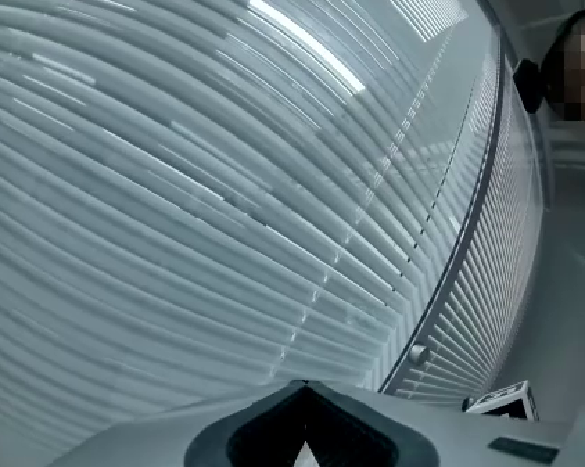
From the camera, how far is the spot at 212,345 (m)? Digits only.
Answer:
0.161
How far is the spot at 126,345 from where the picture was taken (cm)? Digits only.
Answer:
13.1
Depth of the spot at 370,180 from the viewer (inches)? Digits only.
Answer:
9.0
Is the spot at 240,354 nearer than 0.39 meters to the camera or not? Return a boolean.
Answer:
true
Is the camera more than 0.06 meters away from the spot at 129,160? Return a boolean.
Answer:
true
